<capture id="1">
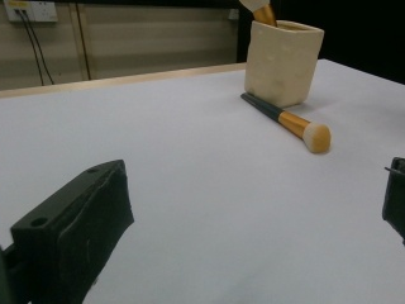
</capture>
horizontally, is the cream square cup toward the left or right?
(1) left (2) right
(2) right
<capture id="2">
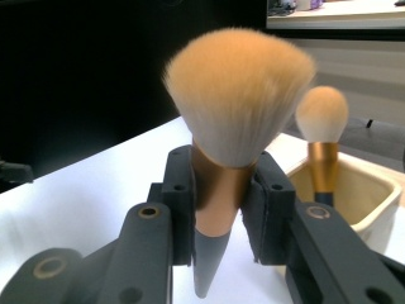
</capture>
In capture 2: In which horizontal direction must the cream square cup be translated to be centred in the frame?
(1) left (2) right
(1) left
